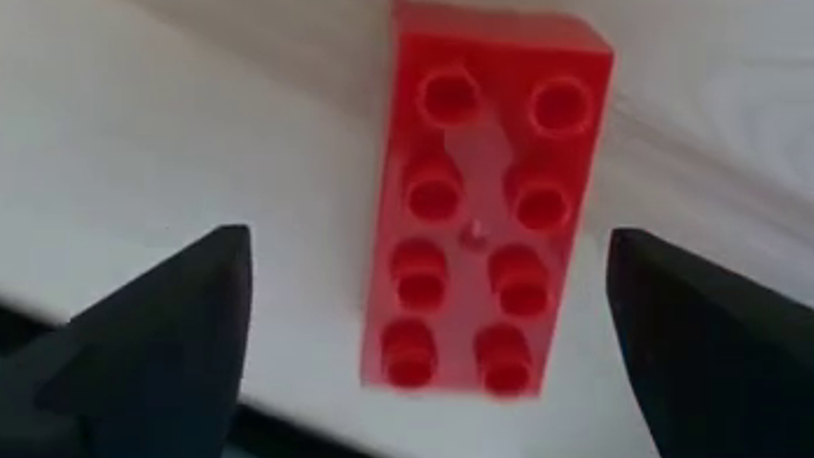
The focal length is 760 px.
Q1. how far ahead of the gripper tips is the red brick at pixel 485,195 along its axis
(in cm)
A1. 1.1 cm

